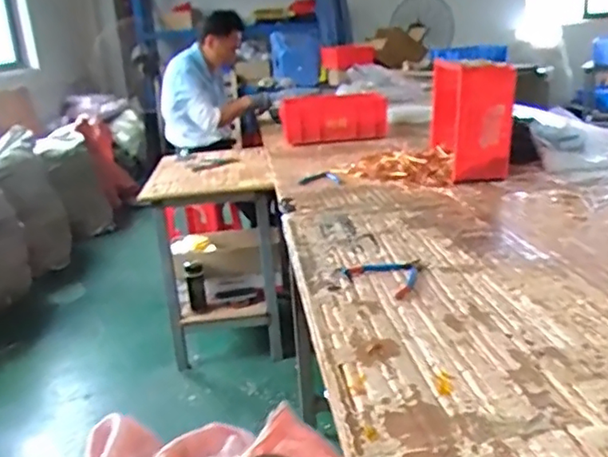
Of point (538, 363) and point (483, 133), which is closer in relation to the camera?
point (538, 363)

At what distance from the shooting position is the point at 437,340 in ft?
2.785

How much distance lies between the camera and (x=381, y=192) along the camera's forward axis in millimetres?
1628

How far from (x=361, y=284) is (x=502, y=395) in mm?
375

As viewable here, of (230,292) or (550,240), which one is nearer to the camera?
(550,240)

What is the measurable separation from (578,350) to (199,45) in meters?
2.412

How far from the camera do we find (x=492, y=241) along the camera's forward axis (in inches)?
47.08

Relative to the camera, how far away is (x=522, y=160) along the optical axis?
176.4 centimetres

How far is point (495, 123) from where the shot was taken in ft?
5.210

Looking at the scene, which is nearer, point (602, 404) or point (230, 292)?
point (602, 404)

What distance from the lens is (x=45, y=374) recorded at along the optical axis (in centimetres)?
242.4

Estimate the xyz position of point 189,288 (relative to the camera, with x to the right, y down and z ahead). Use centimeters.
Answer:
(-44.6, 23.1, 234.6)

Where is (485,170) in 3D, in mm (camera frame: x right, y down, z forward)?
(492, -157, 1633)

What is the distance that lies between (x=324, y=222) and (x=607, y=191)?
68.8 centimetres

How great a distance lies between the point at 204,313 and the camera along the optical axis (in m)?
2.376

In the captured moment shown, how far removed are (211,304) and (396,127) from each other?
102.6cm

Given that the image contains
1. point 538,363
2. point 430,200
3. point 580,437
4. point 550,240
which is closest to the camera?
point 580,437

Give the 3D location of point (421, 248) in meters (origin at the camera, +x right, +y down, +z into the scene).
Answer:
(0.233, 0.040, 1.192)

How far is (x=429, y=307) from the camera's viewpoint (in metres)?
0.946

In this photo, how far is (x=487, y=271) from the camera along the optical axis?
106.9 cm

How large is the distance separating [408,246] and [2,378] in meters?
1.886

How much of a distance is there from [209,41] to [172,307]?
126.0 centimetres

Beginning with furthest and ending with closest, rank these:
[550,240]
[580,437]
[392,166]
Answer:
1. [392,166]
2. [550,240]
3. [580,437]
